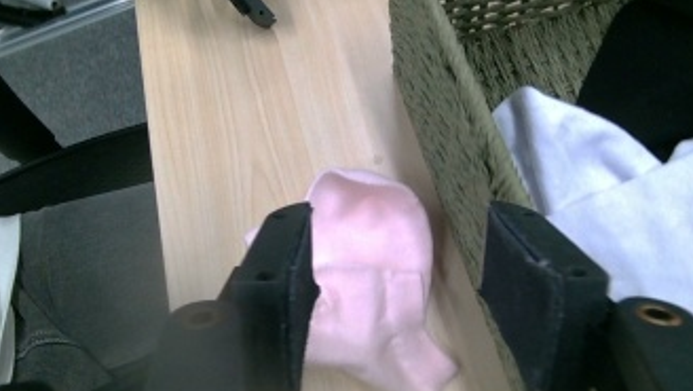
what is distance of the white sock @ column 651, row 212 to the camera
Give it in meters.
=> About 0.226 meters.
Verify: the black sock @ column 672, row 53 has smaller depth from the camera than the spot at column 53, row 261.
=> Yes.
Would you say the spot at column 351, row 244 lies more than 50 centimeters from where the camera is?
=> No.
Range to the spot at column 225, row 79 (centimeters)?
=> About 34.4 centimeters.
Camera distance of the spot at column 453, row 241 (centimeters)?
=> About 27.1 centimeters.
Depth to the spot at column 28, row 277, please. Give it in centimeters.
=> About 38.9 centimeters.
